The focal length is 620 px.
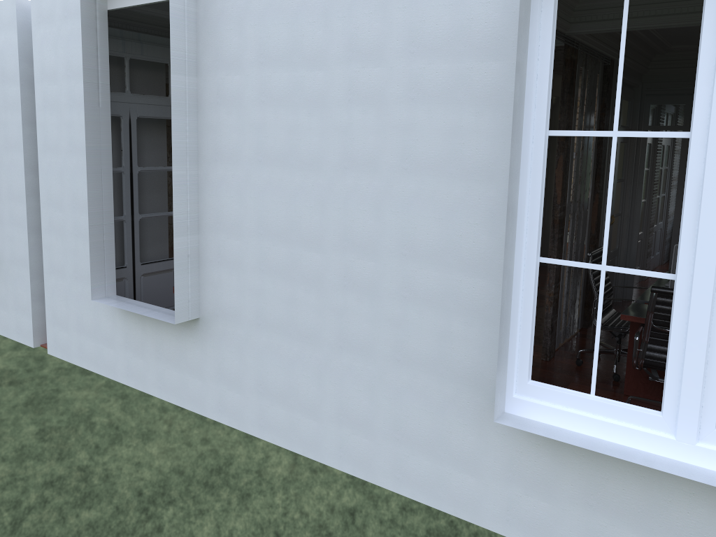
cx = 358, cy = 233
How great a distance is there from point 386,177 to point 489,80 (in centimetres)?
72

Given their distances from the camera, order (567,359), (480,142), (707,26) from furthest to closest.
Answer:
(567,359) → (480,142) → (707,26)

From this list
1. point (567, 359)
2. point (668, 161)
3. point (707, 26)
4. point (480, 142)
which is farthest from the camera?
point (668, 161)

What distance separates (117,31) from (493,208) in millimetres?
3935

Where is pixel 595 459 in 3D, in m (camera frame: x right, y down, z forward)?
(1.06, 1.01, 2.76)

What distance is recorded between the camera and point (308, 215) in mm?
3563

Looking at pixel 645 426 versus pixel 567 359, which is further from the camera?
pixel 567 359

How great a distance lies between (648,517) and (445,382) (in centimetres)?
105

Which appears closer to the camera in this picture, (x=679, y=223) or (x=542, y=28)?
(x=542, y=28)

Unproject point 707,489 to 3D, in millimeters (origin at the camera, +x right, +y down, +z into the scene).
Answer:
(1420, 1036, 2512)

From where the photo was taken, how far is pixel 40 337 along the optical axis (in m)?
5.60

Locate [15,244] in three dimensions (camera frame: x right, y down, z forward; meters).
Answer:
(-3.07, 0.09, 5.55)

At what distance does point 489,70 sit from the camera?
2854 mm

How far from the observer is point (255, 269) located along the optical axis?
152 inches

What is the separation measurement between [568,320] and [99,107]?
4635 millimetres

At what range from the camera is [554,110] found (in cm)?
964

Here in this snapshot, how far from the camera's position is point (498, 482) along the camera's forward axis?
3.05m

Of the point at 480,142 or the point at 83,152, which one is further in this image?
the point at 83,152

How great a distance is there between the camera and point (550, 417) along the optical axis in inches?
107

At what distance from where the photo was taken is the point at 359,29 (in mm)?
3237

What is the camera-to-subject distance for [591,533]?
2.81m

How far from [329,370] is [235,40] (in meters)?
2.05

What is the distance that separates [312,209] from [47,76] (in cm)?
287
